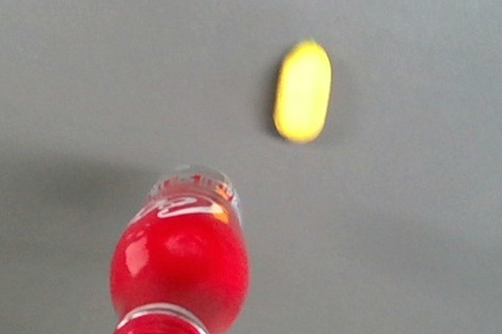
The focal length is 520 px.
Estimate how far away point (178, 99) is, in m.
0.509
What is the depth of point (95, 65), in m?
0.502
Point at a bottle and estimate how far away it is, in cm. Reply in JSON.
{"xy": [179, 257], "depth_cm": 16.5}
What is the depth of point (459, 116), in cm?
50.3
